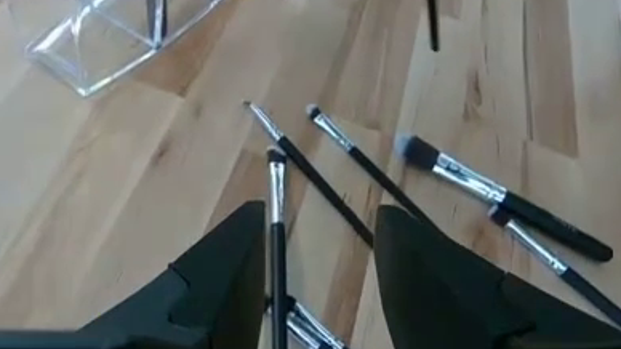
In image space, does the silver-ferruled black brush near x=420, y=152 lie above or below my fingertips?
Above.

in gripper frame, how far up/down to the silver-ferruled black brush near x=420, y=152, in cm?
Down 6.2 cm.

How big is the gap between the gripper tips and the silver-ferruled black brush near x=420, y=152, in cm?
22.6 cm.

